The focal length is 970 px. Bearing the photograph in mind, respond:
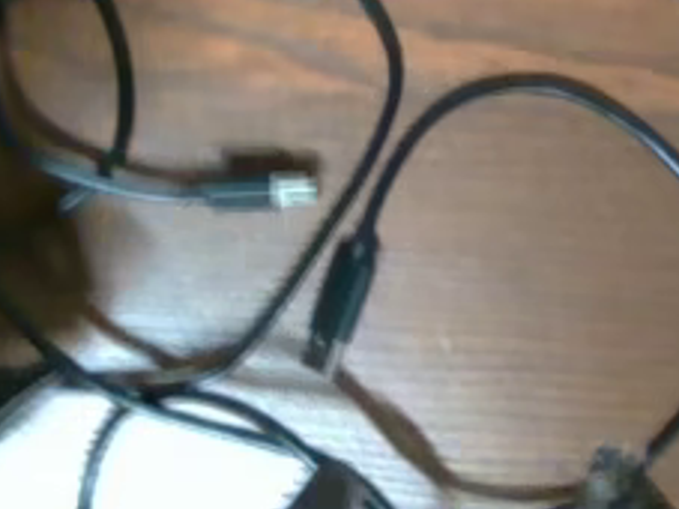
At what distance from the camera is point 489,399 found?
1.078ft

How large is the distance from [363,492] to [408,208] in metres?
0.097

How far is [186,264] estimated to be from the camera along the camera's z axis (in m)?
0.325

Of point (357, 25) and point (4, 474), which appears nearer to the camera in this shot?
point (357, 25)

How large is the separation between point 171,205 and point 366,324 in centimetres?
7.5

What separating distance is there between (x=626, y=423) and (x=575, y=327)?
0.038 metres

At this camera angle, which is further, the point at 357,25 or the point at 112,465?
the point at 112,465

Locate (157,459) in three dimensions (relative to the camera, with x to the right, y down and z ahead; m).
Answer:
(-0.059, 0.067, 0.334)

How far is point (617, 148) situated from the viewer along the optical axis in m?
0.316

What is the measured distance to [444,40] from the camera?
1.028ft

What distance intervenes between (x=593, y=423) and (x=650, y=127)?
0.338 ft

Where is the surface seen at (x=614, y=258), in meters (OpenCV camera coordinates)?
(0.094, 0.002, 0.321)

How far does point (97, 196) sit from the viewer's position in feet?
1.061

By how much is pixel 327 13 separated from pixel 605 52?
0.304 ft

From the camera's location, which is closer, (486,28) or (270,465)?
(486,28)

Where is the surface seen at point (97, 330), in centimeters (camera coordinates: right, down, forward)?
(-7.8, 2.4, 32.9)

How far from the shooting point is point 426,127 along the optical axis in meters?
0.317

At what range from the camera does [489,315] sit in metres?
0.325

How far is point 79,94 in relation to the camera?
1.047 feet

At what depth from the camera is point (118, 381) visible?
1.086ft

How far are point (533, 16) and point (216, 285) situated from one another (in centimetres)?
13.7
